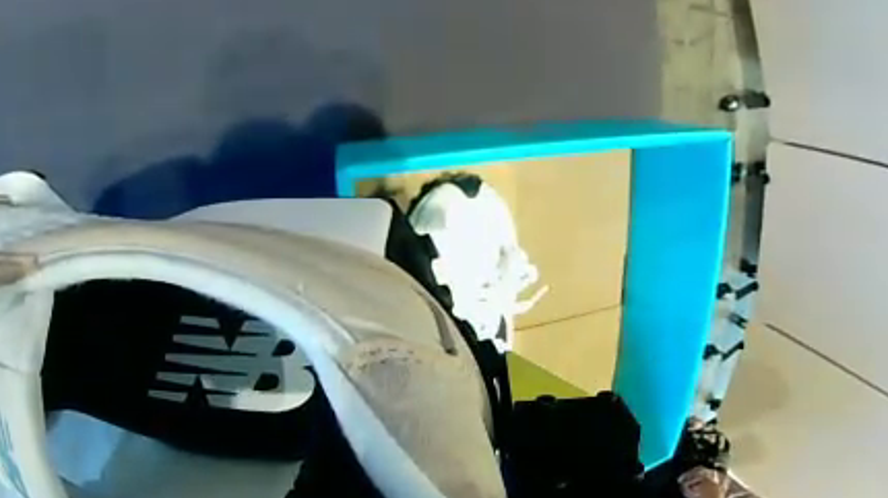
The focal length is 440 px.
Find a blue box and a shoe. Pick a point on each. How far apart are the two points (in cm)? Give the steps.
Blue box: at (678, 162), depth ≈ 37.3 cm
Shoe: at (484, 269), depth ≈ 33.6 cm
Difference across the image ≈ 20.2 cm
Depth difference = 37.3 - 33.6 = 3.7 cm
Straight-line distance = sqrt(difference across the image^2 + depth difference^2) = sqrt(20.2^2 + 3.7^2) = 20.5 cm
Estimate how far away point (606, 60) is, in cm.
41.7
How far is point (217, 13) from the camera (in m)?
0.298
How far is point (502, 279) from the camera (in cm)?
33.7
